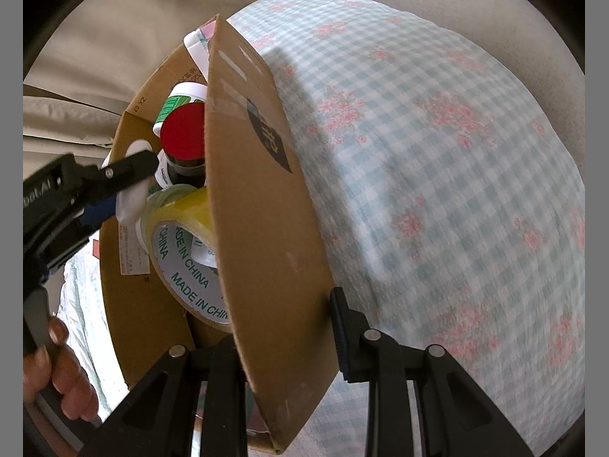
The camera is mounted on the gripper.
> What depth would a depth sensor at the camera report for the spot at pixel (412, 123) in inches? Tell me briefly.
Approximately 9.7 in.
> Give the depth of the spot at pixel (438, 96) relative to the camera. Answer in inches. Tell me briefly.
Roughly 9.1 in.
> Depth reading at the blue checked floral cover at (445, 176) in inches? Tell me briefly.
8.9 in or so.
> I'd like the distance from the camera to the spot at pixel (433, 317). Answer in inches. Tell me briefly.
Estimated at 8.6 in.
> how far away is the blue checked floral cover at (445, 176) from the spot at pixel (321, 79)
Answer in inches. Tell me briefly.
Roughly 10.6 in.
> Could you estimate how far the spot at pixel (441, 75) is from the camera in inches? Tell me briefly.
The spot at pixel (441, 75) sits about 8.9 in away.
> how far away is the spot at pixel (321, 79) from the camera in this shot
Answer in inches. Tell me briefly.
The depth is 12.3 in.
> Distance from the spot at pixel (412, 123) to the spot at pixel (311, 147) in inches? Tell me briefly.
6.1 in or so.
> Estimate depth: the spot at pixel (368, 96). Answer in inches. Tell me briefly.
It's about 10.8 in away.
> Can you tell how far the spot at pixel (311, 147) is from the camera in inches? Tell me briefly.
Looks like 12.1 in.
